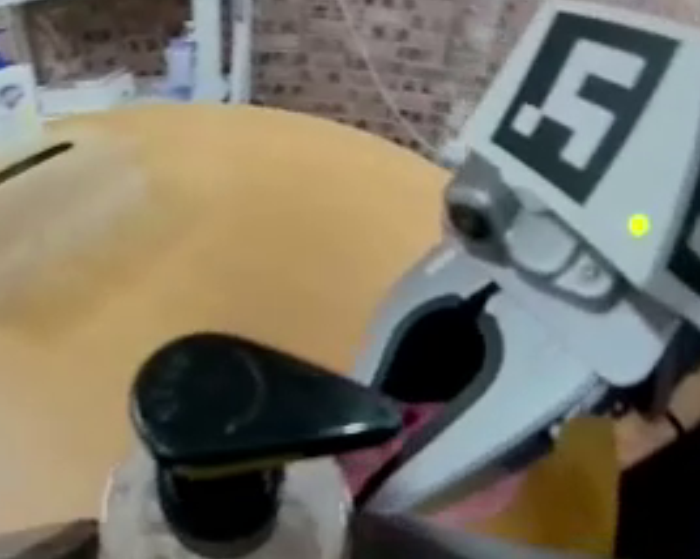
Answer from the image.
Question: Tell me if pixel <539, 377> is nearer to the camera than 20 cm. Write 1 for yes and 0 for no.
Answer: 1

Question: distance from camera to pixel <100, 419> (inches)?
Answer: 7.8

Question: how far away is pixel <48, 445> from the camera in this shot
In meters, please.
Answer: 0.175

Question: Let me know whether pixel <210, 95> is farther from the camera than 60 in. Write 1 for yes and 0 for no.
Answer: 0

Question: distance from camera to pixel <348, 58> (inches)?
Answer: 58.5

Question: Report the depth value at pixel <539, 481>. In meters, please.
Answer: 0.242

